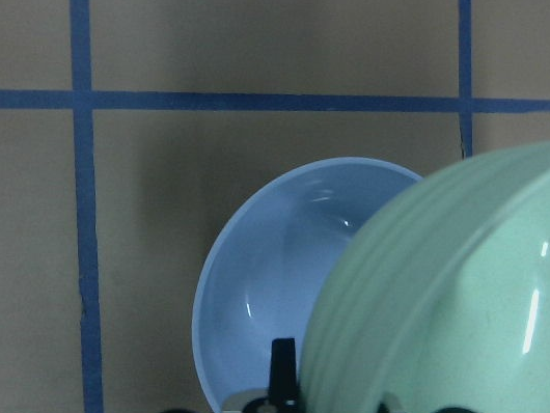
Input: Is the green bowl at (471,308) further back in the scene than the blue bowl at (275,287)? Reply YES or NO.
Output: NO
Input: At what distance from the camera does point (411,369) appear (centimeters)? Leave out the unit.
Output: 17.5
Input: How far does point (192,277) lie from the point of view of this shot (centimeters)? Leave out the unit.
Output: 28.9
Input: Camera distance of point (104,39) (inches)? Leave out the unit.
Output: 10.3
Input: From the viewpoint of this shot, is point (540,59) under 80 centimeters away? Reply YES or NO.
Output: YES
